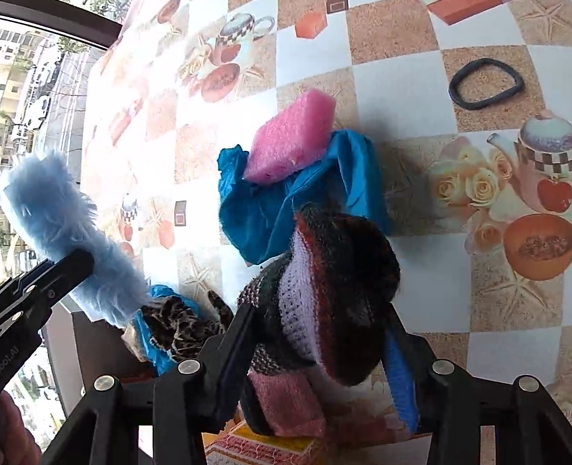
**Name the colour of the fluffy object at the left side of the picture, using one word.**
Blue

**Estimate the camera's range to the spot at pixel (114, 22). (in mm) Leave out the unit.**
791

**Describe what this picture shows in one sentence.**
A black gripper holds a dark knitted item above a checkered, patterned tablecloth scattered with cloths and other small items.

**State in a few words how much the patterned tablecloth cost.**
Can't tell from the photo.

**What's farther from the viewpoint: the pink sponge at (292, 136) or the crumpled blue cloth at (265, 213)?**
crumpled blue cloth

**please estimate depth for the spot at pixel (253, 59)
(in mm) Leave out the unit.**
250

